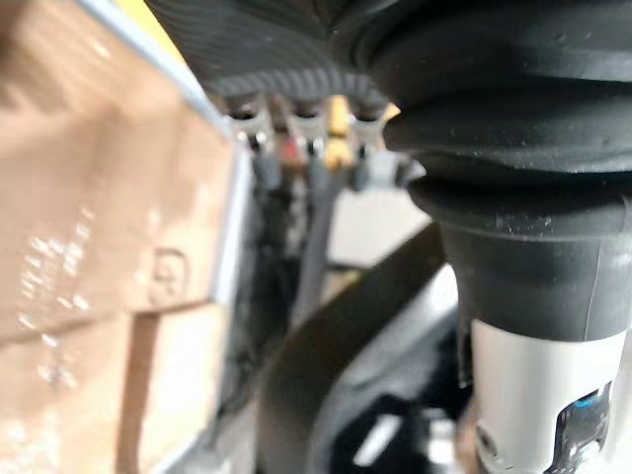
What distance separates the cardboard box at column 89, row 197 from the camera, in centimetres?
26.2 cm

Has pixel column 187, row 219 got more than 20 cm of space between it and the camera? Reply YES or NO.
YES

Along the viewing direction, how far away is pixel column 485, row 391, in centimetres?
7.3 cm

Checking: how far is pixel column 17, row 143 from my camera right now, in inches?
7.9 in

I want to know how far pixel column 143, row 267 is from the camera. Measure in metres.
0.363 m

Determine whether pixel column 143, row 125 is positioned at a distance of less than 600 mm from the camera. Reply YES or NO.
YES

